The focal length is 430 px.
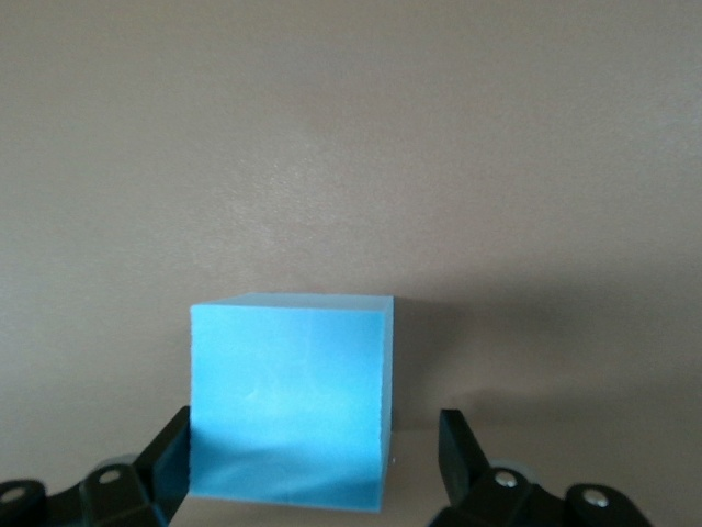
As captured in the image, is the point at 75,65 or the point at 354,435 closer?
the point at 354,435

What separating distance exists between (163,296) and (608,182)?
0.660 feet

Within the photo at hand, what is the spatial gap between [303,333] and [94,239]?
0.446ft

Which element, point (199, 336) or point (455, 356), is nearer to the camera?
point (199, 336)

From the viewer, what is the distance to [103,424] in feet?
0.66

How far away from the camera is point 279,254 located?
19.1 cm

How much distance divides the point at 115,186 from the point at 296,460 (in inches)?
6.10

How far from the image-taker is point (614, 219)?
0.567 ft

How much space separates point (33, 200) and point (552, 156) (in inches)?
9.57

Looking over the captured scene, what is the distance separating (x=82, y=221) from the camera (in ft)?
0.67

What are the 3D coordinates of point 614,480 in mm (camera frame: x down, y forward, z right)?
(88, 172, 107)

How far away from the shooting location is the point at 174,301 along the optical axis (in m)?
0.20

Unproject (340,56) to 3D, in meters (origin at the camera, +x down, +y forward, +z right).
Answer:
(-0.093, 0.188, -0.006)

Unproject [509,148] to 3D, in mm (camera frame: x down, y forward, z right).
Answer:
(-49, 178, 66)

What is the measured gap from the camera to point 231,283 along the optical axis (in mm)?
194

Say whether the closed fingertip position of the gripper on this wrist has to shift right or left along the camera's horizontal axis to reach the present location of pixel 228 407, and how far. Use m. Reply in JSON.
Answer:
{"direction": "left", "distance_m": 0.028}

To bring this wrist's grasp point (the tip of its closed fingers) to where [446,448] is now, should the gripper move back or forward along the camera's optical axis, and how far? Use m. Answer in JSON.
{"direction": "back", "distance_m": 0.028}

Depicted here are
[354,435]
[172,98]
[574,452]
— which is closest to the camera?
[354,435]

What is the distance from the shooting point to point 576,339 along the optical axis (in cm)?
17.5

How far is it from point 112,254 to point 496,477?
18.8 cm

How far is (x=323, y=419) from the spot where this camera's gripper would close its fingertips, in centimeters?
3.8

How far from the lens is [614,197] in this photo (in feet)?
0.57

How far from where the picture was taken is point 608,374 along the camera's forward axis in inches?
6.81

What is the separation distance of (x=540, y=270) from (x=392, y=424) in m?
0.09

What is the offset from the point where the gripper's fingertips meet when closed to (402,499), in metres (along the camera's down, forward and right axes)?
(0.042, 0.020, 0.032)

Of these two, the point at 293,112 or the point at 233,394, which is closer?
the point at 233,394

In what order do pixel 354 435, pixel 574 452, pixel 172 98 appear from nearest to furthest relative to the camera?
pixel 354 435 → pixel 574 452 → pixel 172 98
